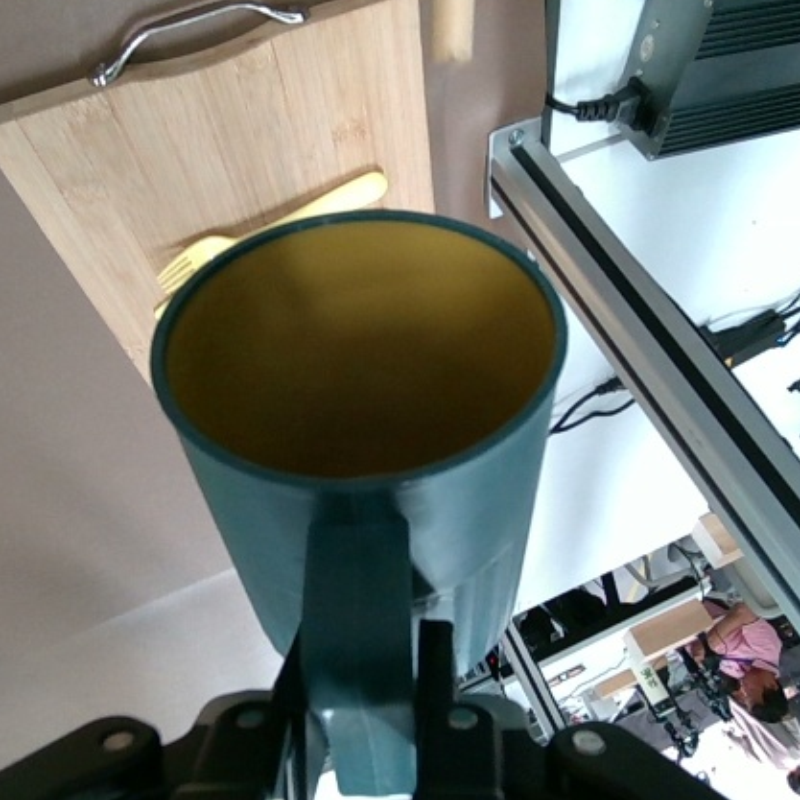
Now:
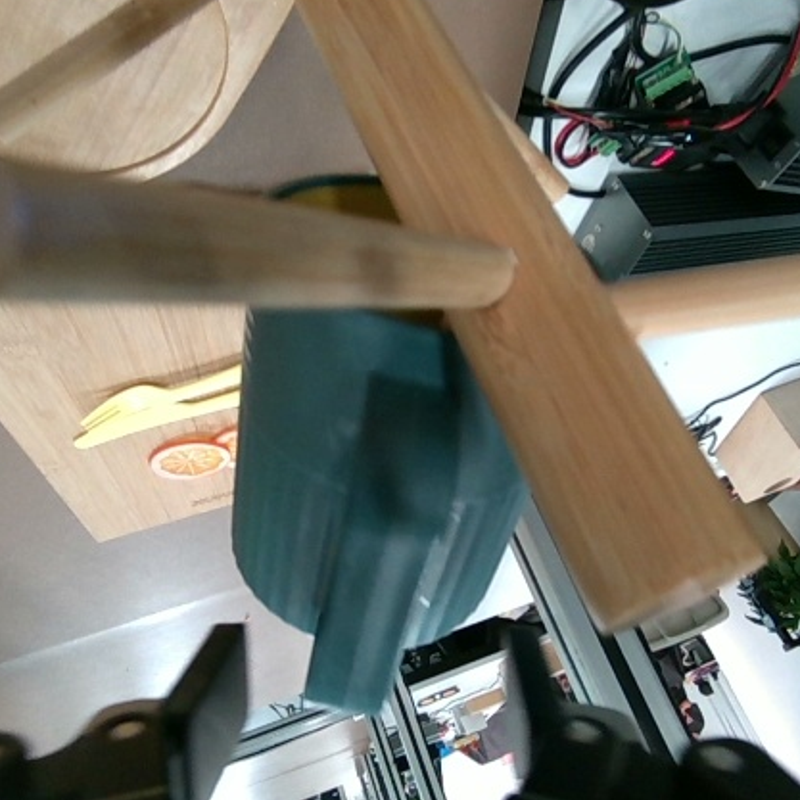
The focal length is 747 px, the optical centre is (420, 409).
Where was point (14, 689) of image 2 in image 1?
[139, 646]
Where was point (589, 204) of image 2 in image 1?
[642, 1]
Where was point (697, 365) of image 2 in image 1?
[790, 224]
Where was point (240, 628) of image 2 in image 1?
moved
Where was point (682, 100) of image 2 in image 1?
out of view
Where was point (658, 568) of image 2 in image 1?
moved
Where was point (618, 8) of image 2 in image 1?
out of view
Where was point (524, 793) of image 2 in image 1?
on the gripper
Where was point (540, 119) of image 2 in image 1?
out of view
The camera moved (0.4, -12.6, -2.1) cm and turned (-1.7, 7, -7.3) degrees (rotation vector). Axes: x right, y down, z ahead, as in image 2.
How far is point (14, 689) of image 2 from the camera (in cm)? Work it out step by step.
Same point in image 1: (139, 646)
Lens distortion: small
Without the rotation = (139, 646) rotated by (1.7, -7, 7.3) degrees = (4, 590)
Shift in y = 590 - 689 = -99 px
Pixels from centre = 590 - 409 = 181 px
Depth = (focal length × move down - pixels from centre × move ahead) / shift = (747 × (-12.6) - 181 × (-2.1)) / (-99) = (-9412.2 - (-380.1)) / (-99) = -9032.1 / (-99) = 91.2 cm
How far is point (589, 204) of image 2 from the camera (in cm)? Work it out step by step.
Same point in image 1: (642, 1)
Lens distortion: small
Without the rotation = (642, 1) rotated by (1.7, -7, 7.3) degrees = (599, 11)
Shift in y = 11 - 204 = -193 px
Pixels from centre = 11 - 409 = -398 px
Depth = (focal length × move down - pixels from centre × move ahead) / shift = (747 × (-12.6) - (-398) × (-2.1)) / (-193) = (-9412.2 - 835.8) / (-193) = -10248 / (-193) = 53.1 cm
